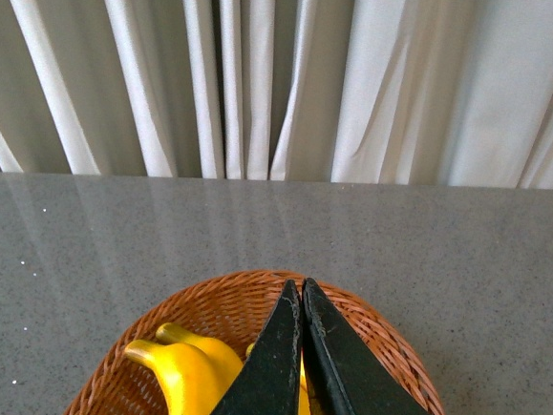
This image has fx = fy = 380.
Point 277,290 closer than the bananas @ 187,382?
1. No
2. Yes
1

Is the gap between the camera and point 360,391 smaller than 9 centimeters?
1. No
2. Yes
2

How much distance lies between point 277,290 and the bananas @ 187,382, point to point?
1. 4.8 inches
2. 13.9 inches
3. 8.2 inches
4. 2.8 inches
1

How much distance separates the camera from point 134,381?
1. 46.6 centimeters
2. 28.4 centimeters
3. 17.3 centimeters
2

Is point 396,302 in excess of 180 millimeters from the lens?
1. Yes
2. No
1

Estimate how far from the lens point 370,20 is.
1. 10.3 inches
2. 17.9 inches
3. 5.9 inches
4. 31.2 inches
2

